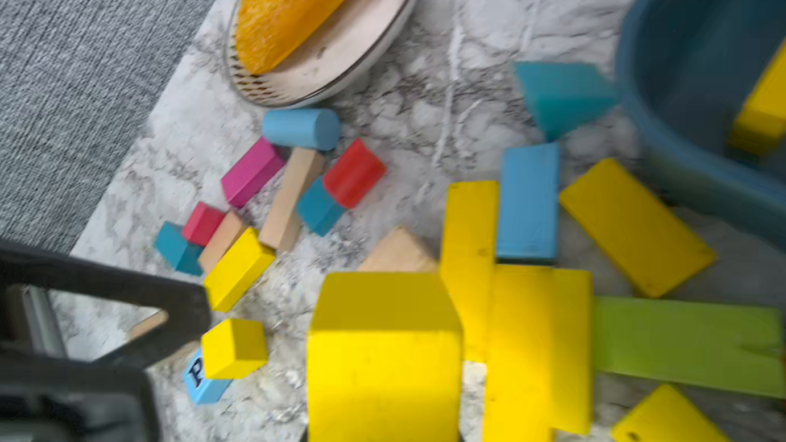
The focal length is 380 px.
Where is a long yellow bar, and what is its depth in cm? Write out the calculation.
Pixel: (469, 238)
Opposite edges: (440, 268), (493, 272)
Size in the image = √((493 − 440)² + (272 − 268)²) = 53 px
Actual size ≈ 2.9 cm
Depth = focal length × actual size / size in the image = 380 × 2.9 / 53 = 20.8 cm
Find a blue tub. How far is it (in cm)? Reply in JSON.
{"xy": [696, 8], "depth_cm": 17.0}
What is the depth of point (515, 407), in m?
0.175
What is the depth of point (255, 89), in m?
0.334
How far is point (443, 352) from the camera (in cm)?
6.5
